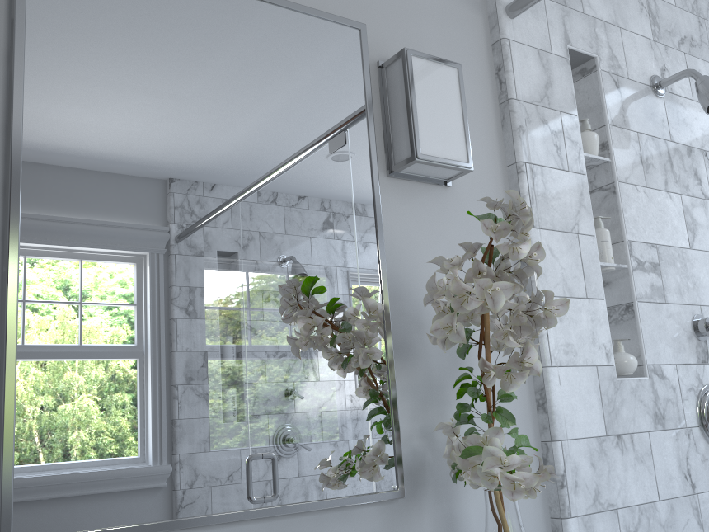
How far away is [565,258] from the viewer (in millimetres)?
5019

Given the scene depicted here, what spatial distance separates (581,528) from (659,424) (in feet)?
2.46

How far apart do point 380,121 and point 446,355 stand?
52cm

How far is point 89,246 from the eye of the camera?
3.72 feet

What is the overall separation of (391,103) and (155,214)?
0.61 m

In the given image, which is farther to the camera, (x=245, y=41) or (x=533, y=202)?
(x=533, y=202)

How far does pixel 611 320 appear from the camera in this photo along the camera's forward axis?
4785 millimetres

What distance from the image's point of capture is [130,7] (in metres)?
1.27

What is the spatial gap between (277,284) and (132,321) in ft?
0.89

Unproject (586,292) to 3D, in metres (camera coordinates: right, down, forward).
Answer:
(1.53, 0.17, 4.84)

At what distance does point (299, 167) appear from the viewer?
139cm

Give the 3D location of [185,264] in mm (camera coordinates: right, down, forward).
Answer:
(-283, -3, 1217)

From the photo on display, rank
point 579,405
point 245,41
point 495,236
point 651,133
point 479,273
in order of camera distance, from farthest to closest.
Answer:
1. point 651,133
2. point 579,405
3. point 245,41
4. point 479,273
5. point 495,236

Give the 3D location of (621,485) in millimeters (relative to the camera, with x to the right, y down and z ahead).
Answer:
(1495, 1229, 4110)

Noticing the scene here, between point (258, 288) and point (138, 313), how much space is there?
221mm

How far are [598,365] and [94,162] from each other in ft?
13.0

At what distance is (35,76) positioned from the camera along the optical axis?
1.15 m

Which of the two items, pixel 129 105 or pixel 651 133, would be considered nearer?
pixel 129 105

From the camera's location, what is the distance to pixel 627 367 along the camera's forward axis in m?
4.48

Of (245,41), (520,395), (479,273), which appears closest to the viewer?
(479,273)

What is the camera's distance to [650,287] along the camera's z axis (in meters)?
4.70

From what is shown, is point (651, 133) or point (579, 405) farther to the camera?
point (651, 133)

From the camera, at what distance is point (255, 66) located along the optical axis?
54.6 inches
